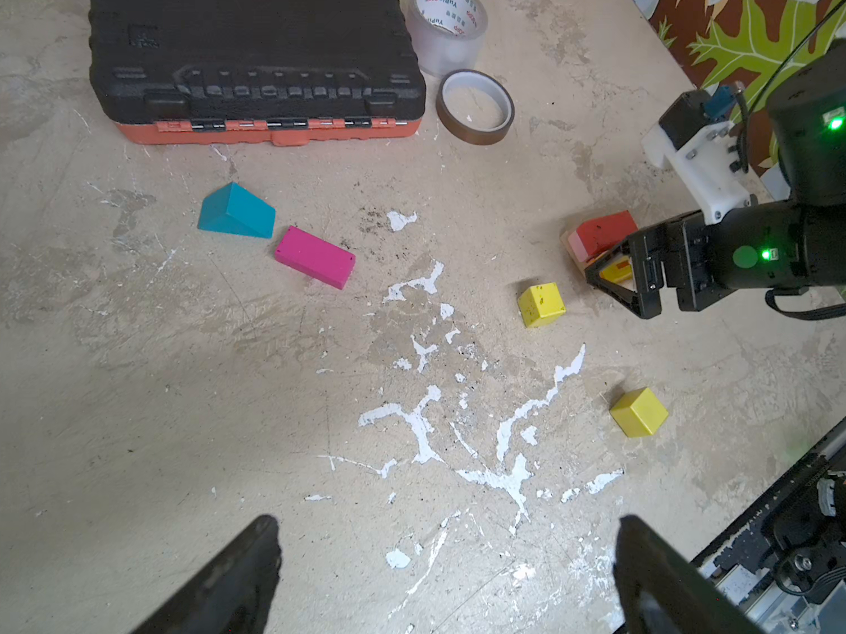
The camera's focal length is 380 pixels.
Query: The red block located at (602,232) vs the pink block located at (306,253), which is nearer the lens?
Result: pink block
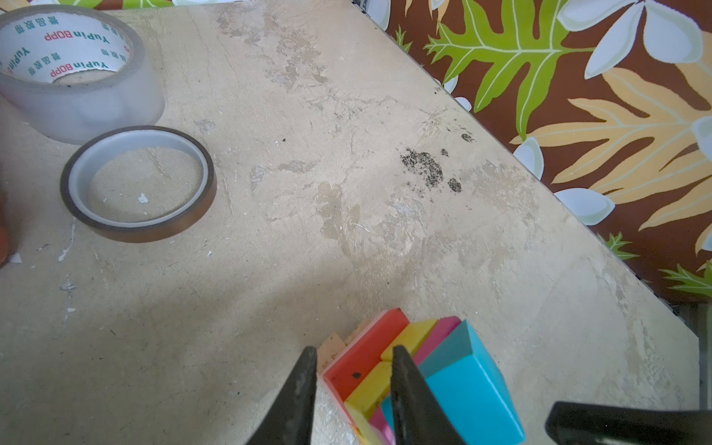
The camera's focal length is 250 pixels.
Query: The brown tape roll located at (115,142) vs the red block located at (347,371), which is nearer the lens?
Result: red block
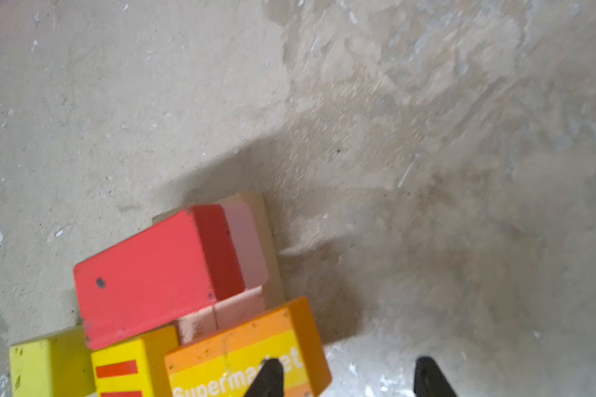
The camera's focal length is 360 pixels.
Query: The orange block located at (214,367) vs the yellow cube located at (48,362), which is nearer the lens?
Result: orange block
